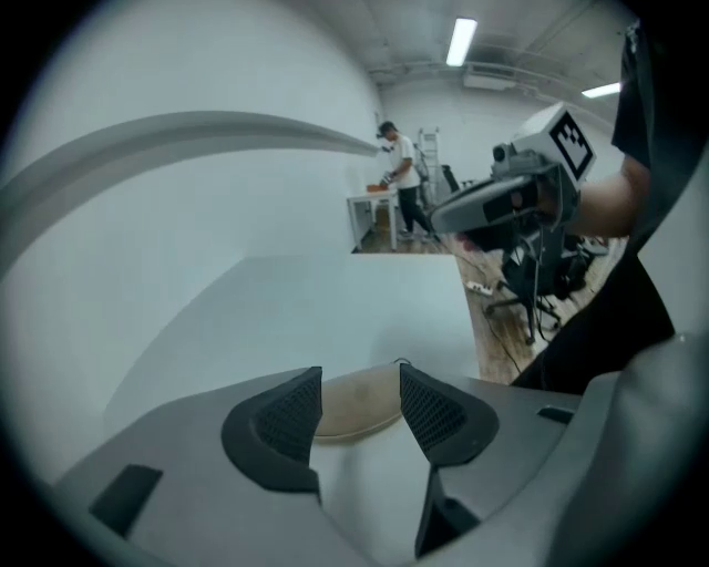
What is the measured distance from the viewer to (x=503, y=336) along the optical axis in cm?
91.7

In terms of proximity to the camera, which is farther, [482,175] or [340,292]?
[482,175]

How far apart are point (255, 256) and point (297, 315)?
0.730m

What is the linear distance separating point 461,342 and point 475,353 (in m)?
0.033

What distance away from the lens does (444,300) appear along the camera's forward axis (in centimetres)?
36.5

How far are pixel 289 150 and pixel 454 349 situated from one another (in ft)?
5.105

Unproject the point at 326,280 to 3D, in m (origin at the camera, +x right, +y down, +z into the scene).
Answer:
(-0.105, -0.010, 0.517)

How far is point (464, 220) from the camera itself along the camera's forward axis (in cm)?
13.4

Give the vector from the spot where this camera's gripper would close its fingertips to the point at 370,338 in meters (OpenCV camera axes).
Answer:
(0.014, 0.055, 0.214)

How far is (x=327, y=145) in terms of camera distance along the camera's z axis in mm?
1463

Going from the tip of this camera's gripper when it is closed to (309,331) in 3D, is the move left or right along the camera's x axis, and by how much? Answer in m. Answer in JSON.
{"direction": "left", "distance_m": 0.122}

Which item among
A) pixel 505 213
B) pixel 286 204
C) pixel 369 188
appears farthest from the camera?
pixel 369 188

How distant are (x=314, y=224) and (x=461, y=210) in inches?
59.40

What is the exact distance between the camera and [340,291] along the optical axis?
1.507 ft

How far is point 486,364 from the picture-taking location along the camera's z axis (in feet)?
2.638

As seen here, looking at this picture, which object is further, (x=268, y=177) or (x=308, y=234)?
(x=308, y=234)

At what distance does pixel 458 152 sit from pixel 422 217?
2.192 metres

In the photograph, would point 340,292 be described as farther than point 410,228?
No

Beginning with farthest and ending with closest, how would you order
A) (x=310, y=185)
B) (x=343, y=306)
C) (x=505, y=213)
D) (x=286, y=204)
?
(x=310, y=185) > (x=286, y=204) > (x=343, y=306) > (x=505, y=213)

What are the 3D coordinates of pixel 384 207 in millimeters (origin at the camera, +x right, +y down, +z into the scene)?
(469, -1424, 2933)

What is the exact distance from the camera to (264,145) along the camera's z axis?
0.820 meters

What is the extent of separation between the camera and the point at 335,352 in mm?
310

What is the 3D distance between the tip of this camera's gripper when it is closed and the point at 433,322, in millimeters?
259

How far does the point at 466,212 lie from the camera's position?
0.425 ft

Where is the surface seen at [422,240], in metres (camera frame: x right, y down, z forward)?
(0.926, -0.638, 2.340)

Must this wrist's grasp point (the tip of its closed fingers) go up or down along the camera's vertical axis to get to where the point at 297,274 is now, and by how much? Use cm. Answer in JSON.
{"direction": "up", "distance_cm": 9.0}

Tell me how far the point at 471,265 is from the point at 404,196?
4.068 feet
